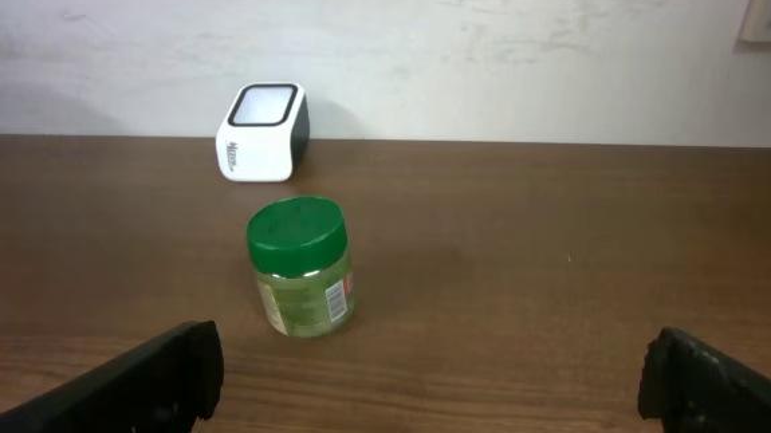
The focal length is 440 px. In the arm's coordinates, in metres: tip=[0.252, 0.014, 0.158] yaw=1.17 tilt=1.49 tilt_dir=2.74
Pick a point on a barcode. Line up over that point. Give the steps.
Barcode: pixel (338, 307)
Where the gripper would land: below the picture
Gap right in the picture ≈ -0.068 m
Gap up in the picture ≈ 0.165 m
Picture right, in the arm's axes = (cos(yaw), sin(yaw)) = (cos(1.17), sin(1.17)) = (0.390, 0.921)
Picture up, in the arm's axes = (-sin(yaw), cos(yaw)) = (-0.921, 0.390)
Move = gap right × picture right + gap up × picture up = -0.068 × (0.390, 0.921) + 0.165 × (-0.921, 0.390) = (-0.178, 0.002) m
New position = tip + move = (0.252, 0.014) + (-0.178, 0.002) = (0.074, 0.016) m
Length of the move = √((-0.178)² + 0.002²) = 0.178 m
Lined up already (within 0.02 m)? 0.178 ≥ 0.02, so no
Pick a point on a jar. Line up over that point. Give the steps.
Jar: pixel (297, 229)
Where the gripper would land: below the picture
Gap right in the picture ≈ -0.089 m
Gap up in the picture ≈ 0.173 m
Picture right, in the arm's axes = (cos(yaw), sin(yaw)) = (cos(1.17), sin(1.17)) = (0.390, 0.921)
Picture up, in the arm's axes = (-sin(yaw), cos(yaw)) = (-0.921, 0.390)
Move = gap right × picture right + gap up × picture up = -0.089 × (0.390, 0.921) + 0.173 × (-0.921, 0.390) = (-0.194, -0.014) m
New position = tip + move = (0.252, 0.014) + (-0.194, -0.014) = (0.058, 0.000) m
Length of the move = √((-0.194)² + (-0.014)²) = 0.195 m
Lined up already (within 0.02 m)? 0.195 ≥ 0.02, so no
